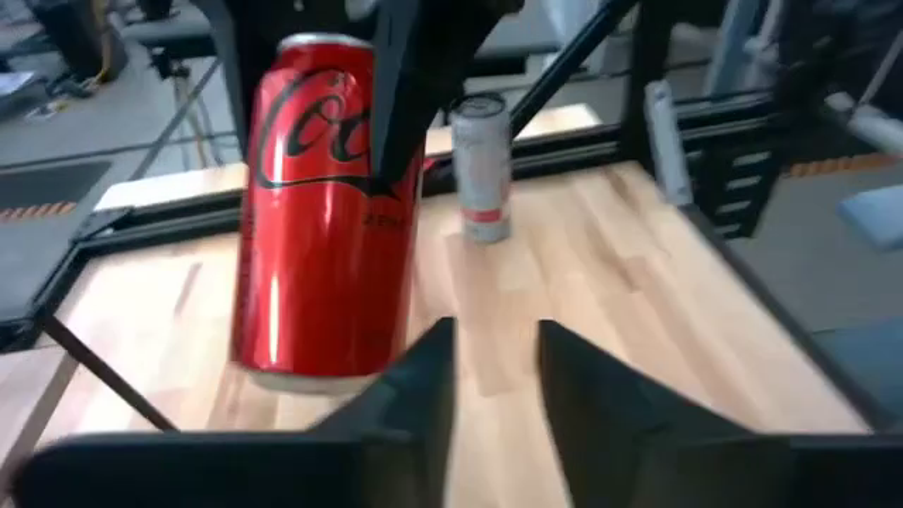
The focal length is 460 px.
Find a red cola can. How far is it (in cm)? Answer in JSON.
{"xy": [328, 216], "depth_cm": 14.9}
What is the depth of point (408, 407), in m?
0.06
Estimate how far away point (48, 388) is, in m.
0.25
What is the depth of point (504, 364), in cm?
40.6
